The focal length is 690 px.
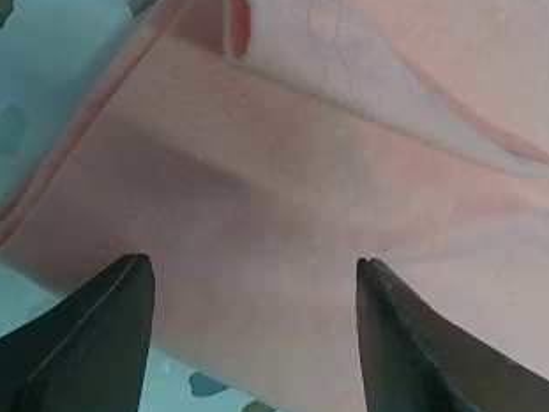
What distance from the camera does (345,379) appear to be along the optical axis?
0.704ft

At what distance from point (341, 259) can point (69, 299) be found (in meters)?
0.10

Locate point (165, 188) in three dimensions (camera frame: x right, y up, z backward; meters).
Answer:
(-0.026, 0.004, -0.168)

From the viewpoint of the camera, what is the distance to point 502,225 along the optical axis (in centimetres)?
21.5

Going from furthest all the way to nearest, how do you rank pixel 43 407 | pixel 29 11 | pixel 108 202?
pixel 108 202 → pixel 29 11 → pixel 43 407

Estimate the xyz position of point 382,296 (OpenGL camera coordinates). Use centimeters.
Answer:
(1.8, -1.5, -11.6)

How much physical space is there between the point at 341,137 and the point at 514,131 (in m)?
0.06

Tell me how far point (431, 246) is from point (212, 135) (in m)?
0.08

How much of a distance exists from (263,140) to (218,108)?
0.01 m

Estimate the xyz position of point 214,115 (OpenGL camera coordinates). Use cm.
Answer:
(-1.4, 2.2, -16.5)

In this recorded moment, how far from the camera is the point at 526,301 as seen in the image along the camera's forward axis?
9.16 inches

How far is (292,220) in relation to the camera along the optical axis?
185 mm

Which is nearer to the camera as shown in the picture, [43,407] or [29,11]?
[43,407]

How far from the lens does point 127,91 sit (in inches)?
6.10

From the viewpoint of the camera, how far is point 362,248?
0.20 m

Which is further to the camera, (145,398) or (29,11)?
(145,398)

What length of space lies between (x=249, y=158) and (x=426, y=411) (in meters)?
0.10

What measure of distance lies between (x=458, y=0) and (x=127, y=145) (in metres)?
0.09

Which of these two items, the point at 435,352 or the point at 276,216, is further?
the point at 276,216

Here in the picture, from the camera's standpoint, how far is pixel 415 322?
0.10 m

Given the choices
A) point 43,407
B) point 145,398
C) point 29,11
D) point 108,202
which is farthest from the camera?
point 145,398

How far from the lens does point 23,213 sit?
0.16 meters

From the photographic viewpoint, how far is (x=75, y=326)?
0.10 m
